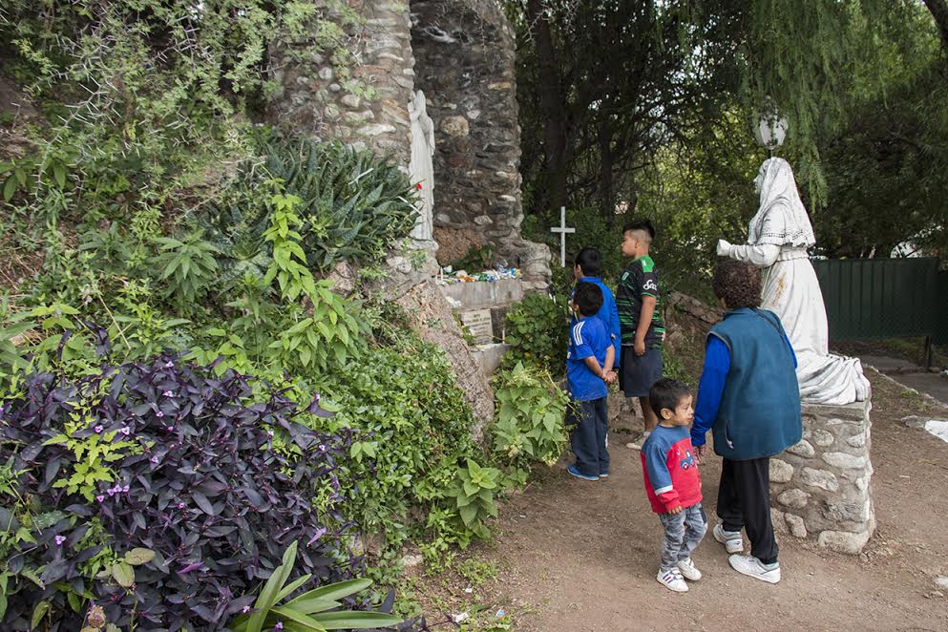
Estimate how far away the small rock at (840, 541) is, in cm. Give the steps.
Edges: (816, 540), (867, 542)
Real size ~ 29.1 cm
Size in the image = sqrt((867 - 816)**2 + (542 - 540)**2) = 51 px
Focal length ~ 690 px
Distance = focal length * real size / size in the image = 690 * 29.1 / 51 = 393.7 cm
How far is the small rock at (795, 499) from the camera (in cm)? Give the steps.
Edges: (777, 495), (808, 502)
Real size ~ 18.6 cm
Size in the image = sqrt((808 - 777)**2 + (502 - 495)**2) = 32 px
Distance = focal length * real size / size in the image = 690 * 18.6 / 32 = 401.1 cm
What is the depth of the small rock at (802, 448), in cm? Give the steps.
Edges: (786, 450), (813, 457)
Real size ~ 16.2 cm
Size in the image = sqrt((813 - 786)**2 + (457 - 450)**2) = 28 px
Distance = focal length * real size / size in the image = 690 * 16.2 / 28 = 399.2 cm
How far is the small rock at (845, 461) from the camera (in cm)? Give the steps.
Edges: (821, 456), (867, 465)
Real size ~ 26.1 cm
Size in the image = sqrt((867 - 821)**2 + (465 - 456)**2) = 47 px
Distance = focal length * real size / size in the image = 690 * 26.1 / 47 = 383.2 cm
